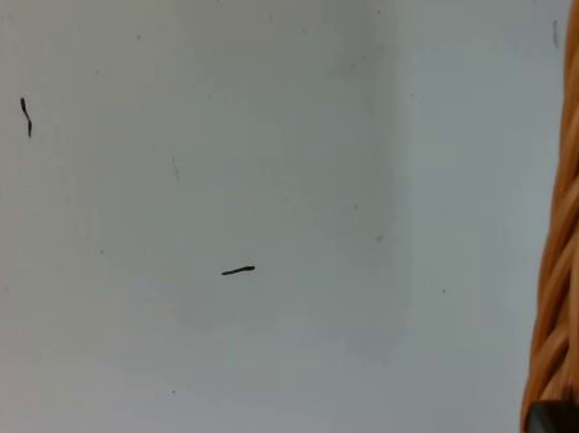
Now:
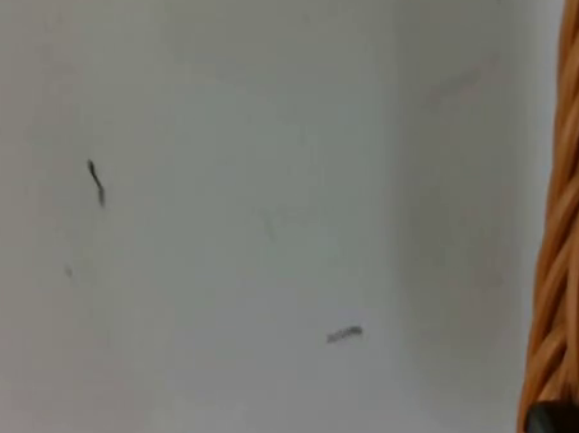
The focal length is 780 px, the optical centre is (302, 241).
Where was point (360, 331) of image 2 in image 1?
[252, 268]
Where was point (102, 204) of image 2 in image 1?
[29, 137]
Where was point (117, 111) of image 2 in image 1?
[47, 59]
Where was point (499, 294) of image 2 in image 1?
[375, 251]
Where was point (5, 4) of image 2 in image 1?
out of view
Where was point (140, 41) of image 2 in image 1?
[70, 3]
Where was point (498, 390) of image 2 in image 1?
[374, 336]
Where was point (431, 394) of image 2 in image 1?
[314, 333]
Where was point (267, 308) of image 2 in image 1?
[170, 241]
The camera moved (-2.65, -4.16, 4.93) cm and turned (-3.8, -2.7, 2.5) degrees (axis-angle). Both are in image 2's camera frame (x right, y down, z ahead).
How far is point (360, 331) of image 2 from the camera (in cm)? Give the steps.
Same point in image 1: (252, 268)
Lens distortion: small
Without the rotation = (252, 268) rotated by (3.8, 2.7, -2.5) degrees = (289, 218)
Parallax in y = 218 − 331 = -113 px
Pixels from centre = 218 − 241 = -23 px
Depth = (focal length × move down − pixels from centre × move ahead) / parallax = (780 × (-4.16) − (-23) × 4.93) / (-113) = (-3244.8 − (-113.39)) / (-113) = -3131.41 / (-113) = 27.7 cm
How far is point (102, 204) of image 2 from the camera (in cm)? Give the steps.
Same point in image 1: (29, 137)
Lens distortion: small
Without the rotation = (29, 137) rotated by (3.8, 2.7, -2.5) degrees = (62, 97)
Parallax in y = 97 − 204 = -107 px
Pixels from centre = 97 − 241 = -144 px
Depth = (focal length × move down − pixels from centre × move ahead) / parallax = (780 × (-4.16) − (-144) × 4.93) / (-107) = (-3244.8 − (-709.92)) / (-107) = -2534.88 / (-107) = 23.7 cm
